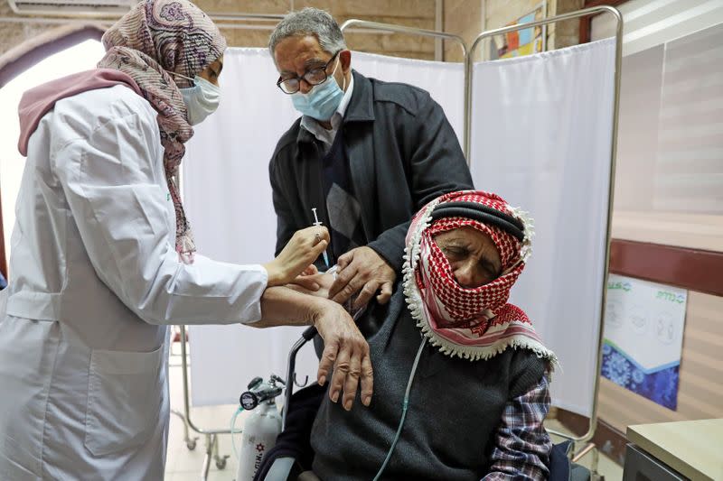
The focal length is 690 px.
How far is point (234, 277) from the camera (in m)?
1.063
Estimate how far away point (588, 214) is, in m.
1.887
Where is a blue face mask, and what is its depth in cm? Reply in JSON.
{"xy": [320, 98], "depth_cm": 136.4}
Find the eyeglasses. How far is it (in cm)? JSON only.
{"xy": [306, 78], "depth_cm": 135.0}
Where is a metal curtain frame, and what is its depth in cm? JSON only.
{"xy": [183, 331], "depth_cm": 194.6}
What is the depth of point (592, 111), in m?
1.833
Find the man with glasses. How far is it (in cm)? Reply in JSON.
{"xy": [356, 157], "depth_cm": 132.8}
